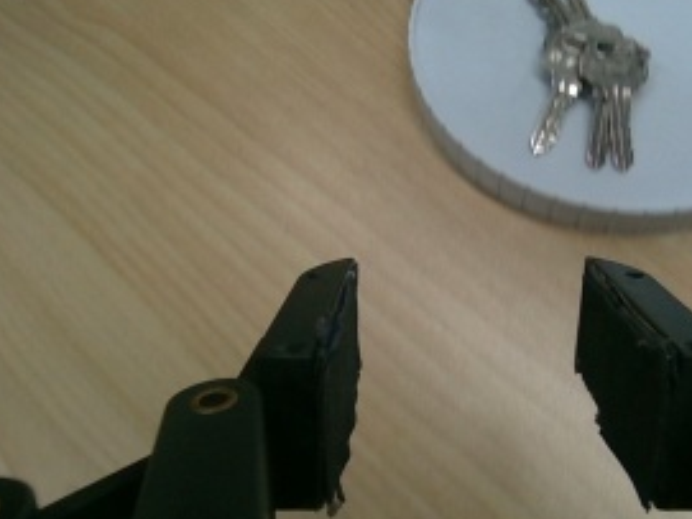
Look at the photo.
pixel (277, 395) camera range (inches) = 2.9
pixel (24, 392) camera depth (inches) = 8.2
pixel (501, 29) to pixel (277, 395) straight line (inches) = 7.7
